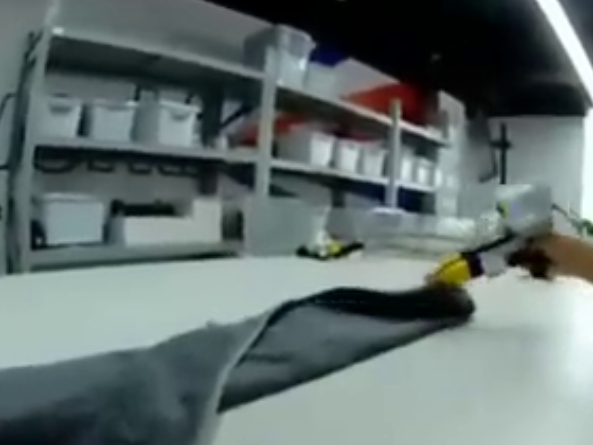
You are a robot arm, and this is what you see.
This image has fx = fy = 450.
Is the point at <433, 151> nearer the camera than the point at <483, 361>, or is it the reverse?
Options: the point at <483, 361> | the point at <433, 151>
the point at <483, 361>
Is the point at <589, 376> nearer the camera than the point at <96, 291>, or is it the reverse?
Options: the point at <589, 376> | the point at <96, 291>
the point at <589, 376>
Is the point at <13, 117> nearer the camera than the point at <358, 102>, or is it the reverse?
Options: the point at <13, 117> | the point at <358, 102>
the point at <13, 117>
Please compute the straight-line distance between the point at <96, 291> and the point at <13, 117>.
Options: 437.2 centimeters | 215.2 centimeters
215.2 centimeters
